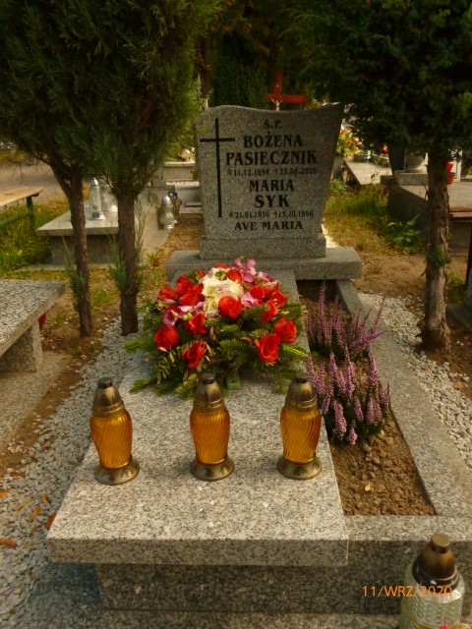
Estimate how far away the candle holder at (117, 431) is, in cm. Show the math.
Opposite edges: (107, 377), (118, 485)
Actual size ≈ 24.3 cm
Size in pixels = √((118 − 107)² + (485 − 377)²) = 109 px
Focal length ≈ 510 px
Depth = focal length × actual size / size in pixels = 510 × 24.3 / 109 = 113.7 cm
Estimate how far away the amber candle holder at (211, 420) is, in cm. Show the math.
Opposite edges: (210, 373), (212, 481)
Actual size ≈ 24.2 cm
Size in pixels = √((212 − 210)² + (481 − 373)²) = 108 px
Depth = focal length × actual size / size in pixels = 510 × 24.2 / 108 = 114.3 cm
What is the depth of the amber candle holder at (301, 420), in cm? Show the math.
Opposite edges: (299, 373), (299, 480)
Actual size ≈ 23.7 cm
Size in pixels = 480 − 373 = 107 px
Depth = focal length × actual size / size in pixels = 510 × 23.7 / 107 = 113.0 cm
